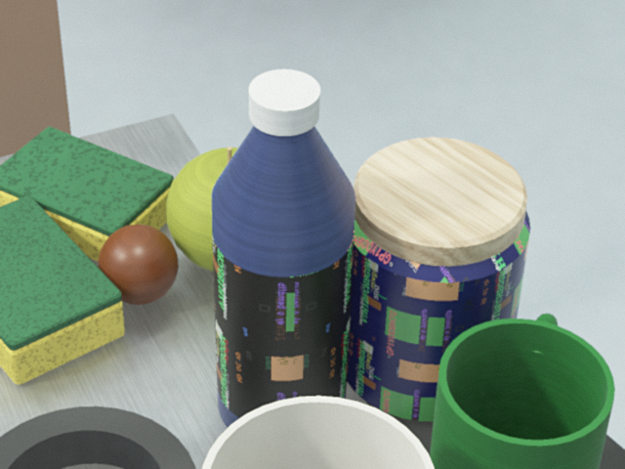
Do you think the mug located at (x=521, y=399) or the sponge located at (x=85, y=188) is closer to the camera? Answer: The mug.
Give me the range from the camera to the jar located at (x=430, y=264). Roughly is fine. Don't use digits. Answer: Six hundred seventy-seven millimetres.
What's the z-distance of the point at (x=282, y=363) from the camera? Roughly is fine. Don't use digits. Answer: Six hundred ninety-one millimetres.
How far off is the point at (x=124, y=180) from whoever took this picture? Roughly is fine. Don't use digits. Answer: Eight hundred forty-one millimetres.
